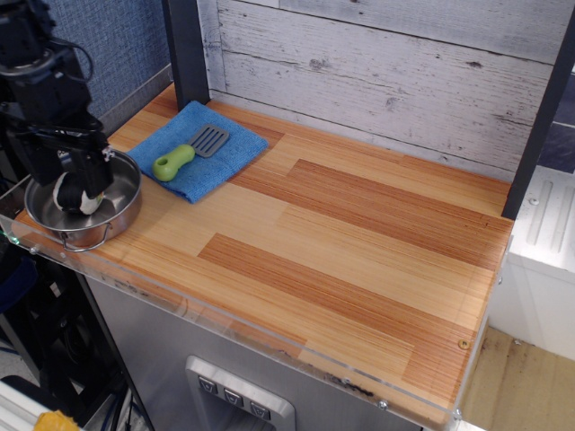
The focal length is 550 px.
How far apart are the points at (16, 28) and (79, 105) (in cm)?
7.5
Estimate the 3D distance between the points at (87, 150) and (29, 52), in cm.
7.7
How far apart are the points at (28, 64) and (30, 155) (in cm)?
8.9
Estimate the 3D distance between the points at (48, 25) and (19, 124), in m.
0.088
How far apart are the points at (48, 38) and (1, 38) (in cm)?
3.0
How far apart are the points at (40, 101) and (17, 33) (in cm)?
4.8
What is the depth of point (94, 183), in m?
0.427
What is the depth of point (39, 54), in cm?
38.0
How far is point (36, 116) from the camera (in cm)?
40.5
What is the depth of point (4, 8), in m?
0.376
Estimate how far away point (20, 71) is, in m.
0.375
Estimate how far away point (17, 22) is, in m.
0.363
